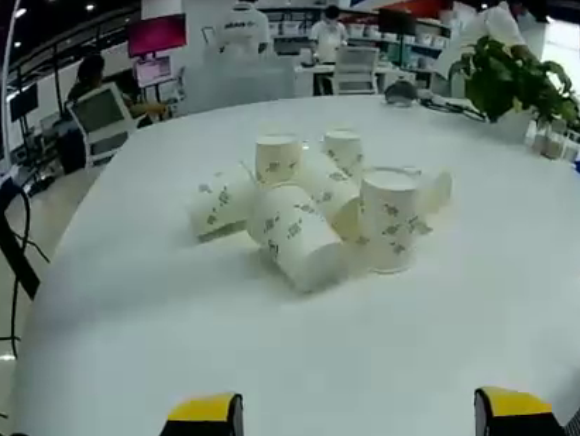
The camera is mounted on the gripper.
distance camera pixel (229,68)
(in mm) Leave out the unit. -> 1029
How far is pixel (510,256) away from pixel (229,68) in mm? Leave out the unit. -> 1095
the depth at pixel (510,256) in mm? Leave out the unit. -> 267
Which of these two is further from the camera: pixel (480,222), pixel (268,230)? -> pixel (480,222)
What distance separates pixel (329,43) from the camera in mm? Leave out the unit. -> 3546
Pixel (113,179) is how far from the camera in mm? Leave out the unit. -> 572
